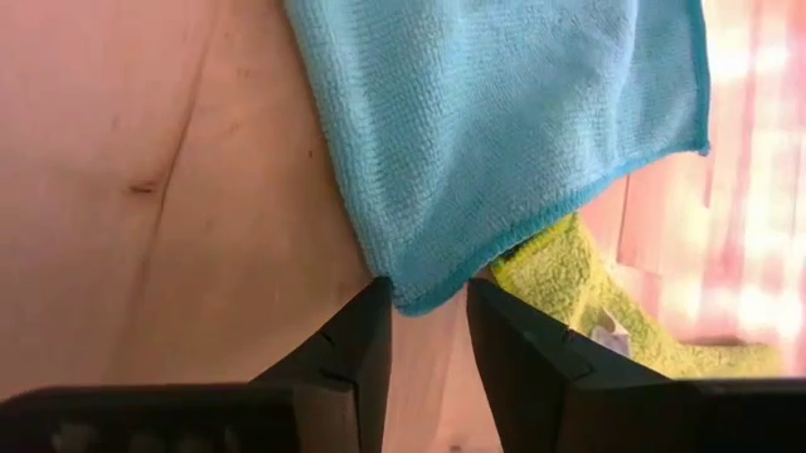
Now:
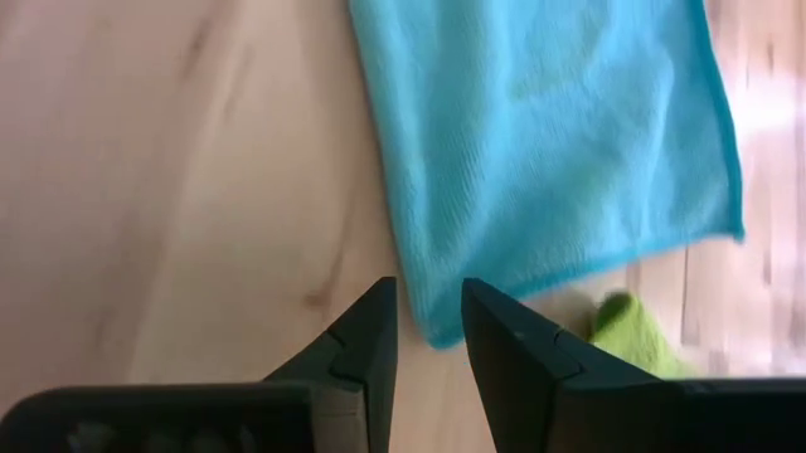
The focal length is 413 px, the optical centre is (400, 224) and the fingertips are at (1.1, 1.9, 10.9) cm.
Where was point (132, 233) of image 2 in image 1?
out of view
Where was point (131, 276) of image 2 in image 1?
out of view
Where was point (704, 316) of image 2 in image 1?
[642, 235]
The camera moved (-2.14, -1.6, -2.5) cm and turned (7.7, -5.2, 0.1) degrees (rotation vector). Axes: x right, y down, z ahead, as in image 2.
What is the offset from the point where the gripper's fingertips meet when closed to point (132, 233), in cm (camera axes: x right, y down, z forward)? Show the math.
Same point in image 1: out of view, so can't triangulate
Depth ≈ 9.6 cm
Right of the camera = (x - centre x) × depth / focal length = (132 - 400) × 9.6 / 413 = -6.2 cm
Down from the camera = (y - centre y) × depth / focal length = (233 - 224) × 9.6 / 413 = 0.2 cm
From the fingertips = (right, down, depth) - fingertips = (-6.2, 0.2, 9.6) - (1.1, 1.9, 10.9) = (-7.3, -1.7, -1.3) cm
Is that point where the fingertips would close? no
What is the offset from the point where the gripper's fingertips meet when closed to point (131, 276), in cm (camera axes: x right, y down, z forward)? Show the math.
Same point in image 1: out of view, so can't triangulate
Depth ≈ 9.5 cm
Right of the camera = (x - centre x) × depth / focal length = (131 - 400) × 9.5 / 413 = -6.2 cm
Down from the camera = (y - centre y) × depth / focal length = (276 - 224) × 9.5 / 413 = 1.2 cm
From the fingertips = (right, down, depth) - fingertips = (-6.2, 1.2, 9.5) - (1.1, 1.9, 10.9) = (-7.3, -0.7, -1.4) cm
Is that point where the fingertips would close? no
